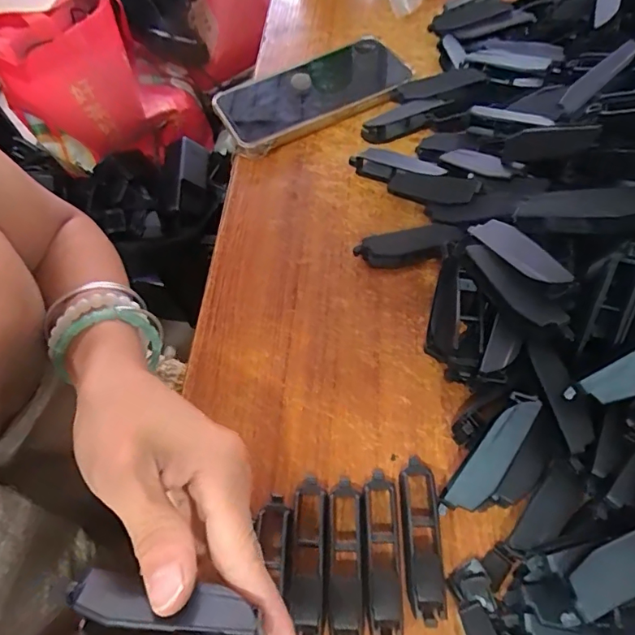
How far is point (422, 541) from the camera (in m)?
0.236
